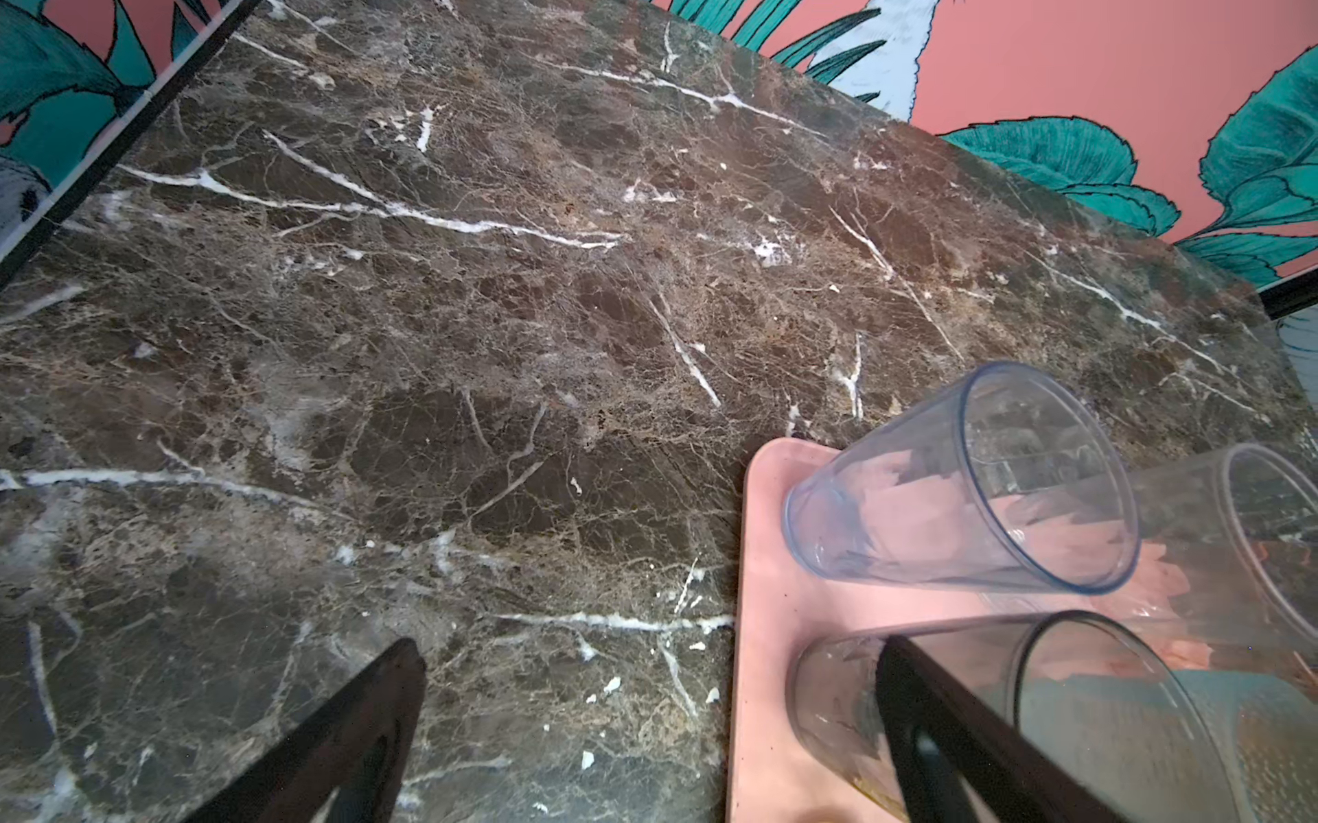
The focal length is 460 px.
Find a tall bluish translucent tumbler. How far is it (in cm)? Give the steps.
Position in the image: (944, 470)
Opposite edges: (959, 587), (966, 374)
Apparent size = √((966 - 959)² + (587 - 374)²) = 213 px
Real size ≈ 7.9 cm
Depth = focal length · real size / apparent size = 460 · 7.9 / 213 = 17.1 cm
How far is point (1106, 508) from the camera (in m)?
0.182
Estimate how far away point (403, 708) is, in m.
0.088
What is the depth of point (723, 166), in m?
0.399
